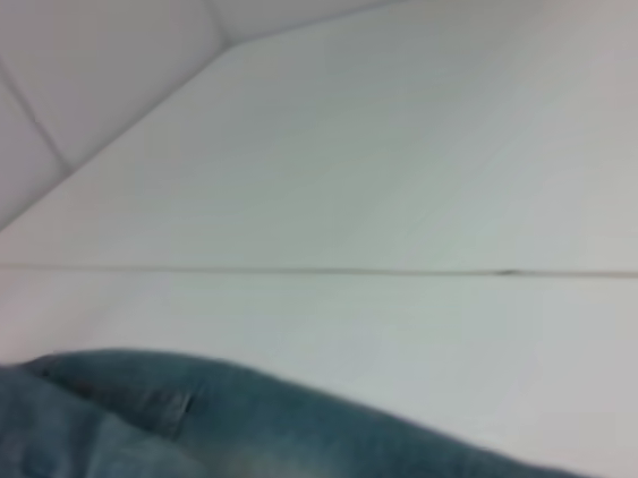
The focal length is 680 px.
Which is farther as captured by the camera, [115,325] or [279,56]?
[279,56]

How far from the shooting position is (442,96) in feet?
2.233

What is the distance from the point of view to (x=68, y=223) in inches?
32.51

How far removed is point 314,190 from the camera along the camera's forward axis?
0.624m

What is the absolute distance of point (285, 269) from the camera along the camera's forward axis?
1.738ft

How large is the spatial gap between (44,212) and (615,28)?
0.695m

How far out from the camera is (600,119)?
524 millimetres

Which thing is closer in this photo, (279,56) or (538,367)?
(538,367)

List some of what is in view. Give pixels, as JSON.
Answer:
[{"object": "denim", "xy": [189, 442]}]

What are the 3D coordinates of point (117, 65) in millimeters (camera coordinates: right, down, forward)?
(-279, -241, 969)

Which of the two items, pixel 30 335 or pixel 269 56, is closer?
pixel 30 335

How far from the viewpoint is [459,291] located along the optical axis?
0.420m

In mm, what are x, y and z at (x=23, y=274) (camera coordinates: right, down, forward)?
(-319, 39, 754)

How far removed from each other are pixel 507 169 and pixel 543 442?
0.260 meters

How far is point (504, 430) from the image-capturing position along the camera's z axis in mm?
320

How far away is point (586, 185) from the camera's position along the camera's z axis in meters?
0.460

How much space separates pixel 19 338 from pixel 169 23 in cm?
57.1

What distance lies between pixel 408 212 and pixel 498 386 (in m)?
0.204
